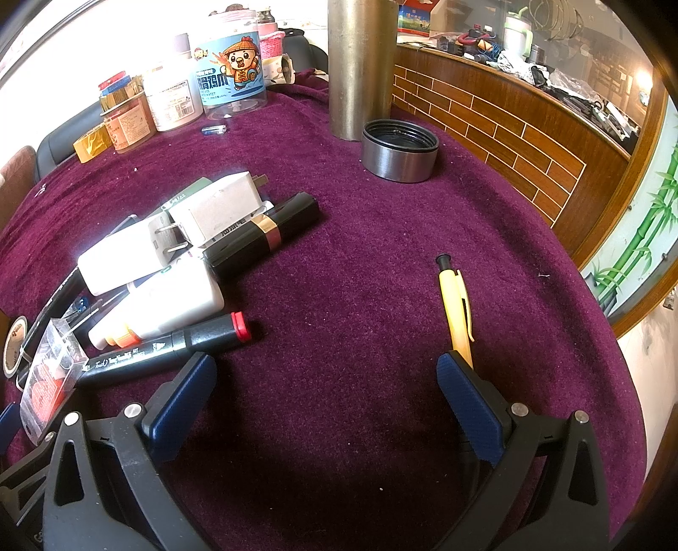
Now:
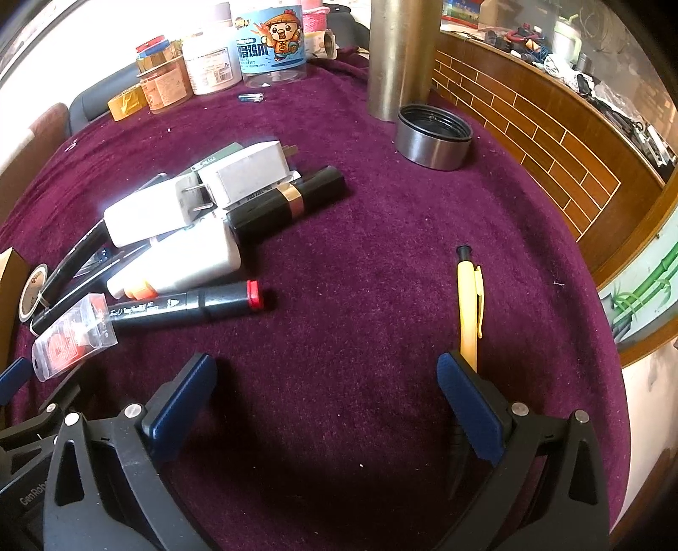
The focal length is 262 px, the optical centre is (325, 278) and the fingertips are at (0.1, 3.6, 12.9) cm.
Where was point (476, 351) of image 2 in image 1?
[471, 355]
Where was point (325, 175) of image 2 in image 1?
[298, 202]
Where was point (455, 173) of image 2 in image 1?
[425, 183]
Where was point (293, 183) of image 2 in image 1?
[266, 213]
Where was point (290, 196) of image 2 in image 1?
[266, 228]
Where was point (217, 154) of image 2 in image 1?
[186, 191]
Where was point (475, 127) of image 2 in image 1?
[439, 135]
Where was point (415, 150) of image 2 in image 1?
[383, 166]
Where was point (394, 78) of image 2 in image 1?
[356, 96]
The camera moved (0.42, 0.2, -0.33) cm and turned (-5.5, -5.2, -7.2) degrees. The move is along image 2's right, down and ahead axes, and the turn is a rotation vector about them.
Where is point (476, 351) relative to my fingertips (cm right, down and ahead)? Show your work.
Same point in image 1: (471, 355)
Lens distortion: too large to triangulate
Depth by eye: about 10.8 cm
Right of the camera: about 7.3 cm
Down from the camera: about 3.6 cm
From the fingertips = (right, down, depth) - fingertips = (7.3, 3.6, 10.8) - (0.1, 3.6, 12.9) = (7.2, 0.0, -2.1) cm
Would the fingertips close on that exact spot? no
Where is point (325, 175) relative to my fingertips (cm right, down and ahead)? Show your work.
Same point in image 1: (298, 202)
Lens distortion: small
Without the rotation = (298, 202) rotated by (5.5, 5.2, 7.2) degrees = (333, 173)
Parallax in x = 333 - 325 = 8 px, too small to triangulate
Depth by eye: about 15.0 cm
Right of the camera: about 0.0 cm
Down from the camera: about -6.2 cm
From the fingertips = (right, down, depth) - fingertips = (0.0, -6.2, 15.0) - (0.1, 3.6, 12.9) = (-0.1, -9.8, 2.1) cm
Would the fingertips close on that exact spot? no
